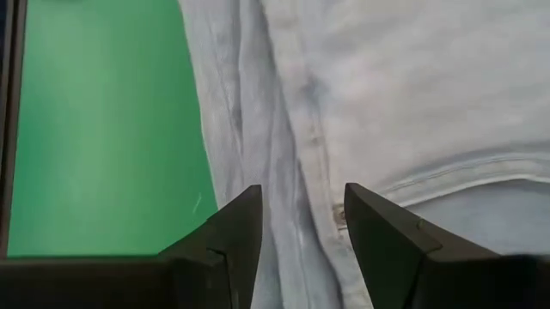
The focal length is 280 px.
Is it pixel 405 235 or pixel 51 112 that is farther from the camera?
pixel 51 112

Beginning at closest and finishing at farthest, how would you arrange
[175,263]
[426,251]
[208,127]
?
1. [175,263]
2. [426,251]
3. [208,127]

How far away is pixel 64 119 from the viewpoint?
23.9 cm

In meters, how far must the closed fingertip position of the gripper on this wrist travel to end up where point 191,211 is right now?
0.136

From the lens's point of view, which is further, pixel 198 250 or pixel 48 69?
pixel 48 69

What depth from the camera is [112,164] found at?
0.756 ft

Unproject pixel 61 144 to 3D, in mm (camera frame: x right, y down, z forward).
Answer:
(-182, -9, 239)

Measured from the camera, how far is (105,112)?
234 millimetres

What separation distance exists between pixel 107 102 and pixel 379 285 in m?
0.244

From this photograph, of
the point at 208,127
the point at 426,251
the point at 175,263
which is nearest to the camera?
the point at 175,263

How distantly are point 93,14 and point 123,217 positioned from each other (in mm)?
178

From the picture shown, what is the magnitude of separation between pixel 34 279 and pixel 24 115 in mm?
289

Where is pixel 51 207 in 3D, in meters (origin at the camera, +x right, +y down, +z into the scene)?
(-0.190, 0.044, 0.237)

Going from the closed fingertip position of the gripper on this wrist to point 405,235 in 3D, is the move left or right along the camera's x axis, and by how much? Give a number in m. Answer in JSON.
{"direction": "right", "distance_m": 0.021}

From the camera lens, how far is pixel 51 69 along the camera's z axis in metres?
0.244

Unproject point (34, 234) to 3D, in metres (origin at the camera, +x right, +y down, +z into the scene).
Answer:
(-0.204, 0.068, 0.238)

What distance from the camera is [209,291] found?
52 millimetres

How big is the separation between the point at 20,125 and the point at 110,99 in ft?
0.298

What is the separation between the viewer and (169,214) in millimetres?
222

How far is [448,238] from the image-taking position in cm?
6.6

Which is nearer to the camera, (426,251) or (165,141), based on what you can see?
(426,251)

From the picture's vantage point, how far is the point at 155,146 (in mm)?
226

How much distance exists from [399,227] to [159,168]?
0.648ft

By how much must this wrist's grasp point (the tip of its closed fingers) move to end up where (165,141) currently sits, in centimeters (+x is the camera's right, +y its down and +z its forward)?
(-9.7, -3.0, 11.6)

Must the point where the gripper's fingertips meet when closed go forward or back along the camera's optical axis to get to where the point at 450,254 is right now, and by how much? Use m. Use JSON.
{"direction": "back", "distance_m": 0.051}

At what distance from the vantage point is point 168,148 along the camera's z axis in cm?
22.5

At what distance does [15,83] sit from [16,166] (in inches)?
2.96
